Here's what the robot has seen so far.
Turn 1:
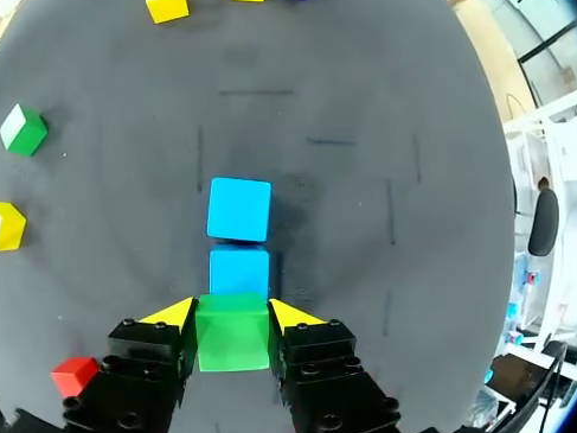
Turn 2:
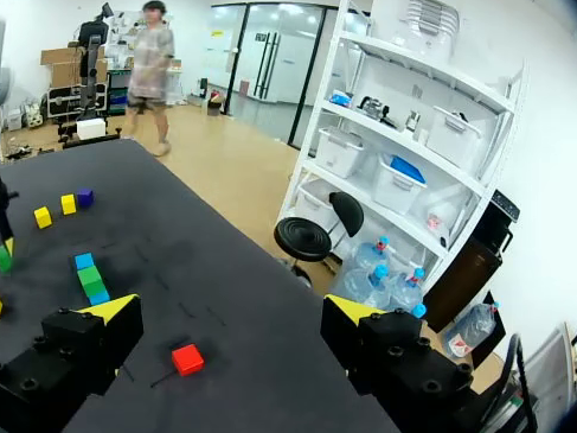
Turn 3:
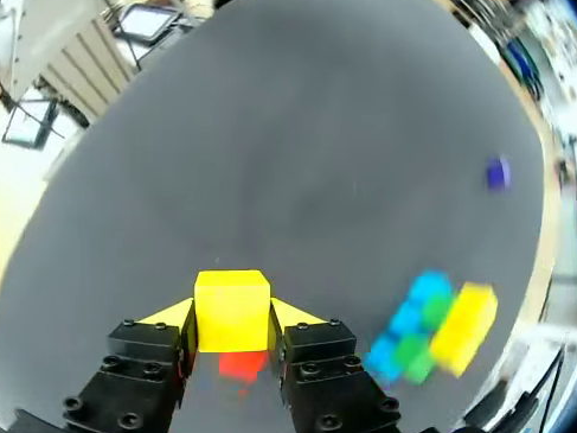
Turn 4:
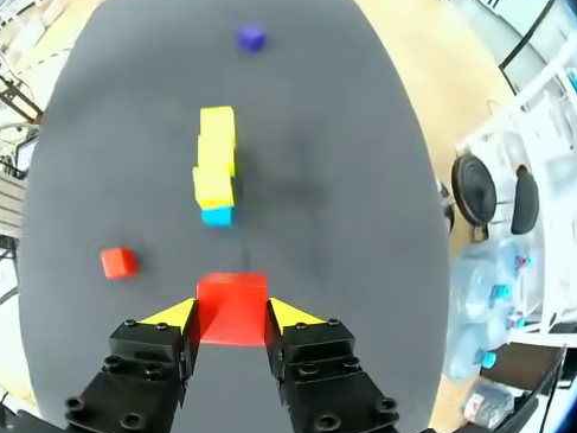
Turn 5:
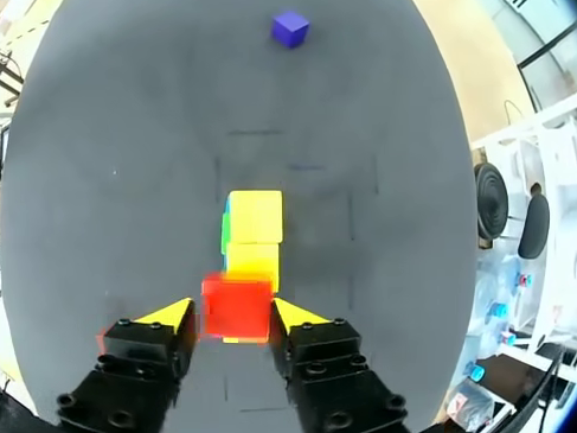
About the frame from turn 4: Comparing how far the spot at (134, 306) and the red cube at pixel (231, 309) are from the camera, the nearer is the red cube at pixel (231, 309).
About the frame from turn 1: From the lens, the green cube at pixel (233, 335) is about 3.6 inches away.
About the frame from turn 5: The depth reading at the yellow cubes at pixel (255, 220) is 5.6 inches.
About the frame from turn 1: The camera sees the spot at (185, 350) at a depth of 3.0 inches.
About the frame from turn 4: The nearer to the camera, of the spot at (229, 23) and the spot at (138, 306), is the spot at (138, 306).
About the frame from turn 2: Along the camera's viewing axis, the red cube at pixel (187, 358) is 10.0 inches out.
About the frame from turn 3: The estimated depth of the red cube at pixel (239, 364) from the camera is 6.0 inches.
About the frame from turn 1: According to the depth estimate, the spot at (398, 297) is 6.6 inches from the camera.
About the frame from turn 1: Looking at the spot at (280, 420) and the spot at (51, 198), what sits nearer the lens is the spot at (51, 198).
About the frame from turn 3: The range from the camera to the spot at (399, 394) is 8.2 inches.
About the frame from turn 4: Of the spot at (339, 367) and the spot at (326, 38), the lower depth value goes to the spot at (339, 367).
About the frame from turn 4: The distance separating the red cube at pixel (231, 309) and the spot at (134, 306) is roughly 9.1 inches.
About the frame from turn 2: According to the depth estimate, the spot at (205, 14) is 128.0 inches from the camera.
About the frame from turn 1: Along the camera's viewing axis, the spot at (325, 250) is 6.2 inches out.
